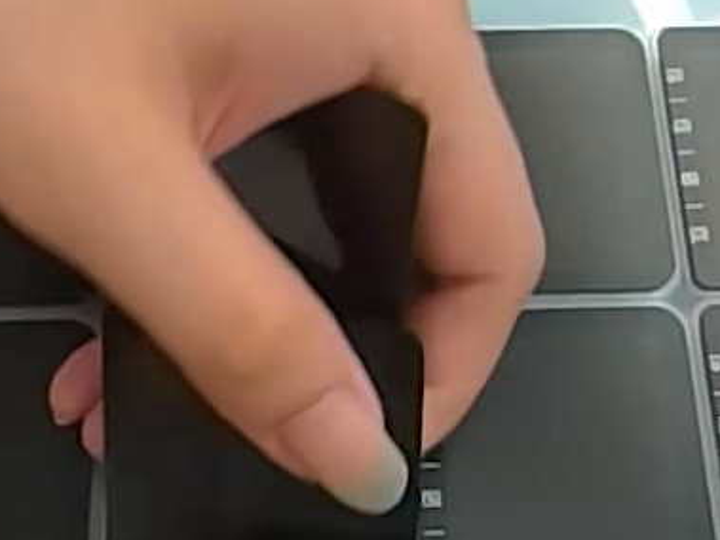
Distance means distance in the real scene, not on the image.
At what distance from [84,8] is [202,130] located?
2.2 centimetres

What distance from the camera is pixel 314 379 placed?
0.158 meters

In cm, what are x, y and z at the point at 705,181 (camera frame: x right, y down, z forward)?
(6.6, -1.7, 22.1)

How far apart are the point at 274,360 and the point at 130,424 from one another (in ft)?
0.238

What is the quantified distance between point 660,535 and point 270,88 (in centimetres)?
10.4

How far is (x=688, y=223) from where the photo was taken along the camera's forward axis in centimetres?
21.8

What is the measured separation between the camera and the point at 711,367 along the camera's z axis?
207 millimetres

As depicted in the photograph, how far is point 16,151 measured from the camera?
14.4 cm

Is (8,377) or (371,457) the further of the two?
(8,377)

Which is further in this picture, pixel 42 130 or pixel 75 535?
pixel 75 535

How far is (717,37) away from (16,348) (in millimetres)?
150

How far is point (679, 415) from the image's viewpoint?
0.675 feet

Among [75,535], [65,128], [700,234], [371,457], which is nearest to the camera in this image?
[65,128]

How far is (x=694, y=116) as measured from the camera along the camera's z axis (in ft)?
0.742

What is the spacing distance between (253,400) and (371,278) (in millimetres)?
35

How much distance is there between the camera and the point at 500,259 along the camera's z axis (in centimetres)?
16.8

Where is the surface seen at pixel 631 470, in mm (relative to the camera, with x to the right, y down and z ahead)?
(47, 35, 203)

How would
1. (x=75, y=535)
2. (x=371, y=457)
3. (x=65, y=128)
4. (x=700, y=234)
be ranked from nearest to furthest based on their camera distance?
(x=65, y=128) < (x=371, y=457) < (x=75, y=535) < (x=700, y=234)

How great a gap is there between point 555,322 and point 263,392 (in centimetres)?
7.3

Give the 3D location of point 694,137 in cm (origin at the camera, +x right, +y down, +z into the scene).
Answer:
(6.5, -2.6, 22.4)

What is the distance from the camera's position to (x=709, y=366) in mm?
207

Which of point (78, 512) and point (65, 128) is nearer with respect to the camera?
point (65, 128)

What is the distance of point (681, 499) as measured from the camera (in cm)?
20.1
